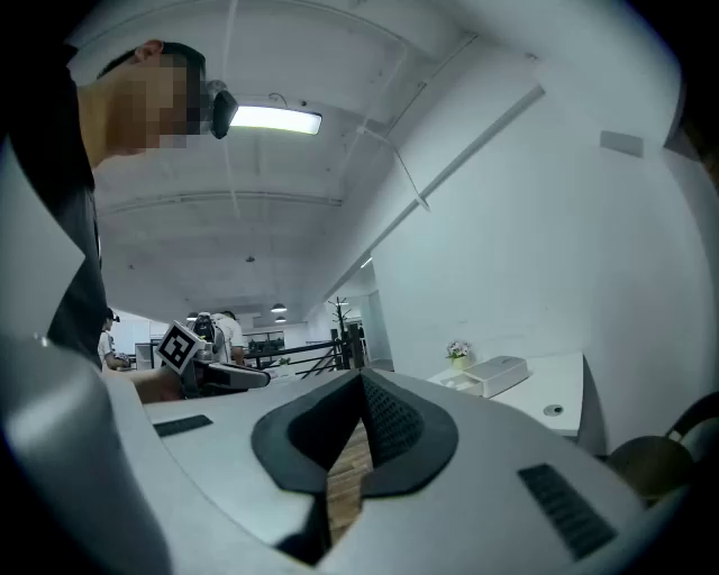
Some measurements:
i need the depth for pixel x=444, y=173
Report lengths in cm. 114.7 cm
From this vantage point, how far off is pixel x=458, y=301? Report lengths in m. 1.167 m
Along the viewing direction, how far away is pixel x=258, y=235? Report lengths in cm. 349.6 cm
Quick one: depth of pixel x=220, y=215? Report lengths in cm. 258.8 cm
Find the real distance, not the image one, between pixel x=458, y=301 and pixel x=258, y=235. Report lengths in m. 4.107 m
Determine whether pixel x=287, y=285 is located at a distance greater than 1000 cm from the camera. no
